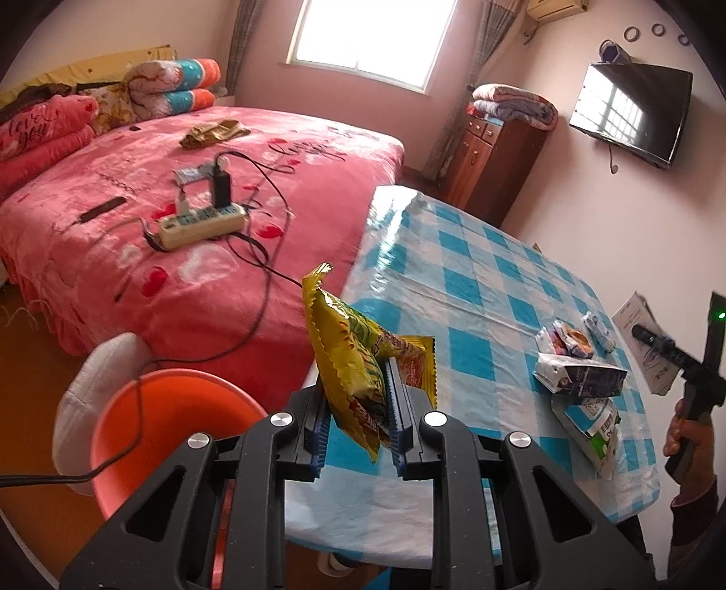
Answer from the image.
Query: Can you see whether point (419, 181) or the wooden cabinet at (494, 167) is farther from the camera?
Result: Point (419, 181).
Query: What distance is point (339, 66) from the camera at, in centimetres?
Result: 202.0 cm.
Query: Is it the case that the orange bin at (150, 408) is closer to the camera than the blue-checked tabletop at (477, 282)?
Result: Yep.
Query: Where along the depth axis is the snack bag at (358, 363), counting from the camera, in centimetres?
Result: 9.1 cm.
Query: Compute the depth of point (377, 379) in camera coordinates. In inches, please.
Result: 3.7 in.
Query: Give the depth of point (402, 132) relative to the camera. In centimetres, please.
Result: 236.0 cm.
